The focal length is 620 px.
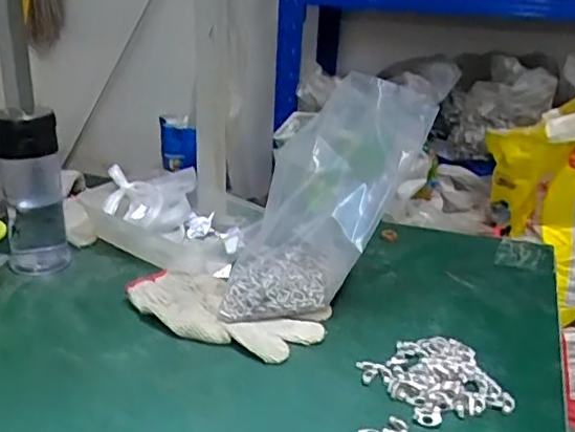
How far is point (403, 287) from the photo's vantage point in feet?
2.324

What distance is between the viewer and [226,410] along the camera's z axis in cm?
50.7

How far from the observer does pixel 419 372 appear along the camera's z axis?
541 millimetres

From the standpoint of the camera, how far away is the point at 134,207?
833 millimetres

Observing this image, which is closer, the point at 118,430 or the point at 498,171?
the point at 118,430

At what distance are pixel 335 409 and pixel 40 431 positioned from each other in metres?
0.236

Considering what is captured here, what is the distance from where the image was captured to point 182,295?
2.162 ft

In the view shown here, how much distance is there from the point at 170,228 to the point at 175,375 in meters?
0.289

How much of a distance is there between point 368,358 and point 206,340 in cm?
15.3

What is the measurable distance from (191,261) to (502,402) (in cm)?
37.1

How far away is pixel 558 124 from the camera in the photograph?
1479 mm

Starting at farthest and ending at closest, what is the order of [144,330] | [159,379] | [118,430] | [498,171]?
[498,171], [144,330], [159,379], [118,430]

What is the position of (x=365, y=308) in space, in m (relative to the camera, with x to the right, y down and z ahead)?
(0.083, 0.099, 0.669)

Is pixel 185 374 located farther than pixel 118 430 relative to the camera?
Yes

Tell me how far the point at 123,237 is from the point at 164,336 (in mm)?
224

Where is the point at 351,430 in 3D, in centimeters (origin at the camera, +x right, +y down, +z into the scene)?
(5.0, 16.6, 48.4)

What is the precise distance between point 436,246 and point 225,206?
11.34 inches

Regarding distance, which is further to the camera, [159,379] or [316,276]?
[316,276]

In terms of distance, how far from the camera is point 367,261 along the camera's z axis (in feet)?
2.528

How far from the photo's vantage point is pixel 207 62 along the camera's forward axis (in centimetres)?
82.7

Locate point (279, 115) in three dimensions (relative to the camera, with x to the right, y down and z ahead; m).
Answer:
(-0.029, -0.336, 2.083)

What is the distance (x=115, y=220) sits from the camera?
772 mm

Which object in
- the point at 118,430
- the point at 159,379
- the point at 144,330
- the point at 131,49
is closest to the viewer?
the point at 118,430
